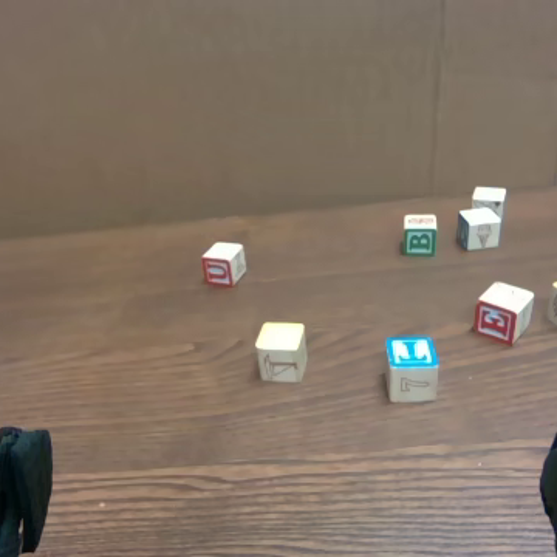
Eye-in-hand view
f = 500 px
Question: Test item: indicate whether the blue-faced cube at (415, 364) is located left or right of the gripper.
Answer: Right.

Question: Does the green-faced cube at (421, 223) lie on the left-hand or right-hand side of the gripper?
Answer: Right.

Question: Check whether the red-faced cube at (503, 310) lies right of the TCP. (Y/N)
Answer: Y.

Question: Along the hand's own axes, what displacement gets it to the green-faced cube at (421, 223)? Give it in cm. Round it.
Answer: Right 14 centimetres, down 9 centimetres, forward 38 centimetres.

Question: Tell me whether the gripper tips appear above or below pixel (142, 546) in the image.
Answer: Above.

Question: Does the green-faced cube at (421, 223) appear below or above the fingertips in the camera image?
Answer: Above.

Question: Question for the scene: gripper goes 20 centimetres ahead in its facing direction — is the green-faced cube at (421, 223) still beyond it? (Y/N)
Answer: Y.

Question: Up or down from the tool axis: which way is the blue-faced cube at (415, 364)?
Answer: Down.

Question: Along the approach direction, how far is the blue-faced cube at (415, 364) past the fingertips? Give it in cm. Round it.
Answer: About 19 centimetres.

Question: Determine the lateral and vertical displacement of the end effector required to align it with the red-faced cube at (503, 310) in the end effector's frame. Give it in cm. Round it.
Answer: Right 16 centimetres, down 10 centimetres.

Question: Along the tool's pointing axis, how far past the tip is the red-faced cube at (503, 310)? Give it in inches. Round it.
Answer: About 9 inches.

